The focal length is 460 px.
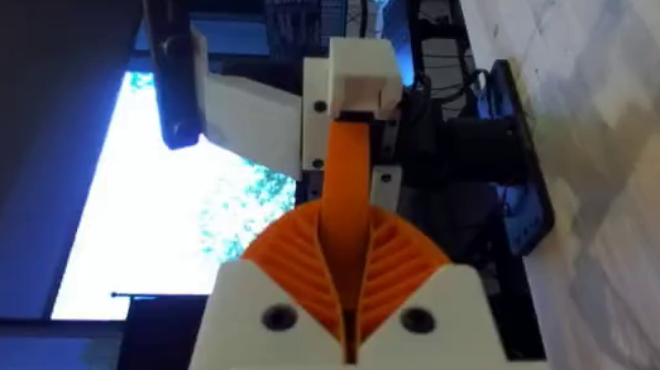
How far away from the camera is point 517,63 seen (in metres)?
0.455

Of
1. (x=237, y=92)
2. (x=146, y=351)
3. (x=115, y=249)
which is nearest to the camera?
(x=237, y=92)

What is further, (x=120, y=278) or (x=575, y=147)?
(x=120, y=278)

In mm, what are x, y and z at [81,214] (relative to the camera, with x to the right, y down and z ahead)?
(-1219, 143, 2291)

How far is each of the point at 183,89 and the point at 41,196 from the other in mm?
2374

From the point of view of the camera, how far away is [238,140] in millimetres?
347

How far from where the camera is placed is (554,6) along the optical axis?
38.7cm

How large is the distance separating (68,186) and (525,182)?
8.072 feet

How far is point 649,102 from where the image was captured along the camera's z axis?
0.271 metres

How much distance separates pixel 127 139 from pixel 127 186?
307 mm

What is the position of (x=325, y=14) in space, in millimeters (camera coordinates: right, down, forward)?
(-19, -718, 1947)

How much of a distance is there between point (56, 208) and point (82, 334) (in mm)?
672

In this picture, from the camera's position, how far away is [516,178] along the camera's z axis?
0.423m

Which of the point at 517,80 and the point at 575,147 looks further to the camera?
the point at 517,80

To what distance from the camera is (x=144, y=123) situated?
8.803ft

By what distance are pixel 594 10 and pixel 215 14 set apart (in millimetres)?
3234

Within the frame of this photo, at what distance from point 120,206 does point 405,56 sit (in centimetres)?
188.4

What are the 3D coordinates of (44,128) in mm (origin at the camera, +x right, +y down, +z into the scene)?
(-1545, -309, 2530)

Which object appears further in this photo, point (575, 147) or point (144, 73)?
point (144, 73)

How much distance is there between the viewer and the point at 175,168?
8.399ft

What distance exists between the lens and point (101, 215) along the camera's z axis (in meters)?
2.359

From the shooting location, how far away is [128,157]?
8.388ft

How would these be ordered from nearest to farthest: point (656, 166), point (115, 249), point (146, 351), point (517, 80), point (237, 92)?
point (656, 166) < point (237, 92) < point (517, 80) < point (146, 351) < point (115, 249)
